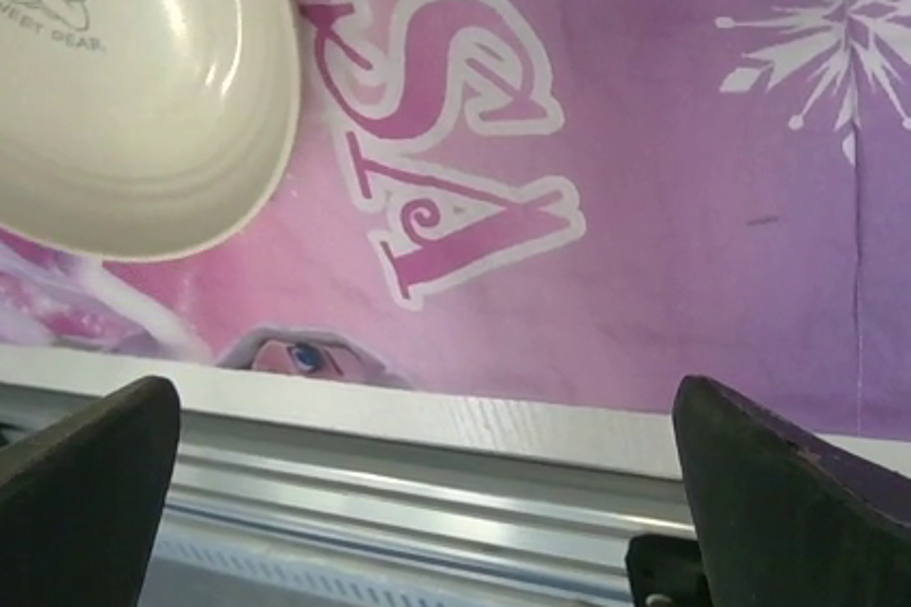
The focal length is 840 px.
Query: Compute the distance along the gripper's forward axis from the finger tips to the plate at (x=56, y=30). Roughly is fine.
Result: It's 17 centimeters.
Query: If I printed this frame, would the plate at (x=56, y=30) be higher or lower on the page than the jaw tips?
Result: In the frame, the plate at (x=56, y=30) appears higher than the jaw tips.
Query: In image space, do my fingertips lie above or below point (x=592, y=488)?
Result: The fingertips appear above point (x=592, y=488) in the picture.
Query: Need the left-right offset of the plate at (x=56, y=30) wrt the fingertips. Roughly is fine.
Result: It comes to 13 centimeters to the left.
